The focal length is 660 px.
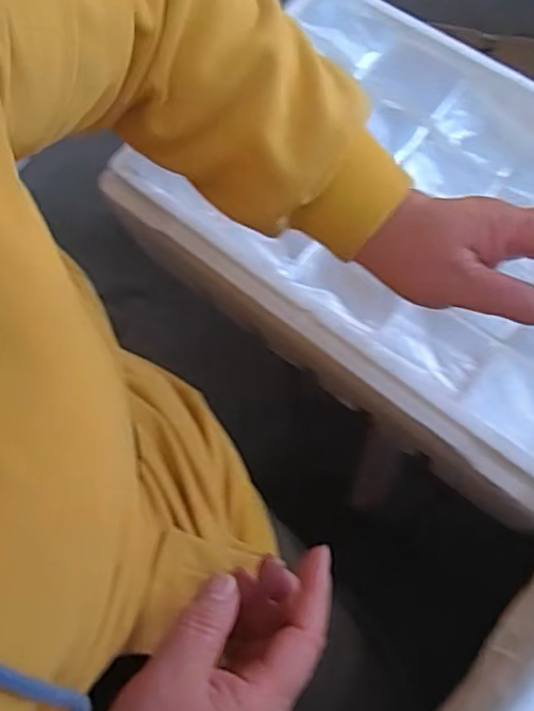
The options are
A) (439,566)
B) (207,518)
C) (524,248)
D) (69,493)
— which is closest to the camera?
(69,493)

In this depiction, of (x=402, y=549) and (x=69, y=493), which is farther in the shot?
(x=402, y=549)

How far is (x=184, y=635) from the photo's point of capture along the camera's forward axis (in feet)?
0.985

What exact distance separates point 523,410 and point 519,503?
0.065 meters

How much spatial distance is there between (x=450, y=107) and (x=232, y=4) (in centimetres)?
30.0

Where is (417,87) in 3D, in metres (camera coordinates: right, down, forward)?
(0.133, -0.235, 0.568)

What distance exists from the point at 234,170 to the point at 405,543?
25.60 inches

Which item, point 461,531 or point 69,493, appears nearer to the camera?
point 69,493

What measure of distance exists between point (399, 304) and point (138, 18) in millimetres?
283

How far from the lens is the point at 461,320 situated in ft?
1.624

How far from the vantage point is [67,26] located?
0.261m

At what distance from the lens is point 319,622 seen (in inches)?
12.46

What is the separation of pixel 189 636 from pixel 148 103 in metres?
0.258

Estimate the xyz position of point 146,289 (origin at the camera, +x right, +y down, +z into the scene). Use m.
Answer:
(-0.185, -0.103, 1.047)

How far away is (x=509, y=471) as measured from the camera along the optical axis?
445 millimetres

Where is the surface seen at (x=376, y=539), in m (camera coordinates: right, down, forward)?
(0.149, 0.248, 0.878)

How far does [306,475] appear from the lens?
37.96 inches

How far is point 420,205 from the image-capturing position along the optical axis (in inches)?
13.81

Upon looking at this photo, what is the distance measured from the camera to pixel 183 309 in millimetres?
1050

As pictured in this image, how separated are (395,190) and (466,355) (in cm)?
17.6

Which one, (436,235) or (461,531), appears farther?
(461,531)

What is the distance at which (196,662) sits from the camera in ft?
0.961

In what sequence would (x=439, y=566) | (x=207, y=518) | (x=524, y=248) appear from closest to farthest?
1. (x=524, y=248)
2. (x=207, y=518)
3. (x=439, y=566)
